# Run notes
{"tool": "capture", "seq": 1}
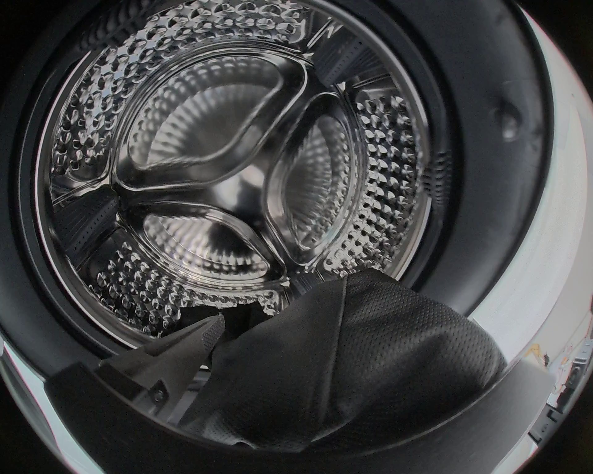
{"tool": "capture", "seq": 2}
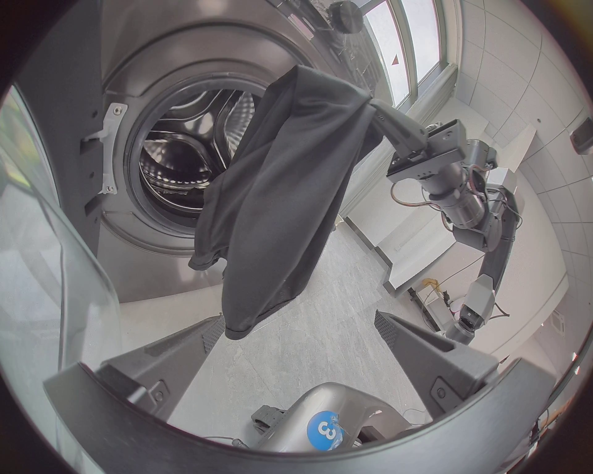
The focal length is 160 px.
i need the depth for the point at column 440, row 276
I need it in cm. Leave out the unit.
179.5

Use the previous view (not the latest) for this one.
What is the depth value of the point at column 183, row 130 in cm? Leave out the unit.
18.6

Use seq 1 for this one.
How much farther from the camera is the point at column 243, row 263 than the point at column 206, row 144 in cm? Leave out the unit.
15.4

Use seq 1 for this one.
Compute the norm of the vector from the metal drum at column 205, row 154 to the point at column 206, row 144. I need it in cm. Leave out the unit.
1.7

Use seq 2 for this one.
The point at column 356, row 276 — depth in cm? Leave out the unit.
142.7

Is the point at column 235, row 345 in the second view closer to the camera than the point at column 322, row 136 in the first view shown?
nope

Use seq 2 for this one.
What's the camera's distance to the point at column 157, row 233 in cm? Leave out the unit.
25.4

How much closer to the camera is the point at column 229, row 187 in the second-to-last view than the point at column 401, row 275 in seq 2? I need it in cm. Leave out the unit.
136.4

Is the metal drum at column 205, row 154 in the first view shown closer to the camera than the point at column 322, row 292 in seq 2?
yep

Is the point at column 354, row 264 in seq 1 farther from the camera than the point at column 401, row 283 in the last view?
nope

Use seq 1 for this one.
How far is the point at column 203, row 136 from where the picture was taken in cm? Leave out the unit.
19.9

